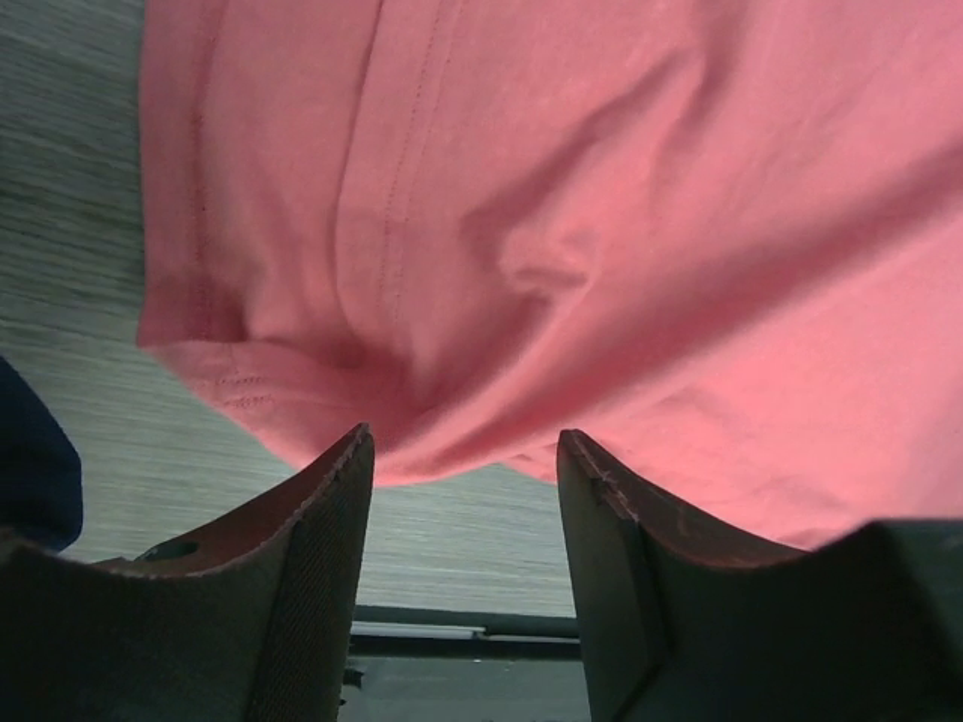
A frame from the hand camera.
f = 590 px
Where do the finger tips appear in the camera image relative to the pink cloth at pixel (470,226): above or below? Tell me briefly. The finger tips appear below the pink cloth at pixel (470,226) in the camera image.
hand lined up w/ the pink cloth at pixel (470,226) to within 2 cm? Yes.
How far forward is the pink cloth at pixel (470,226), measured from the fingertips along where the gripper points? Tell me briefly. 7.5 cm along the approach axis.
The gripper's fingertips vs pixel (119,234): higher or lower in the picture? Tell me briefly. In the picture, the gripper's fingertips appear lower than pixel (119,234).
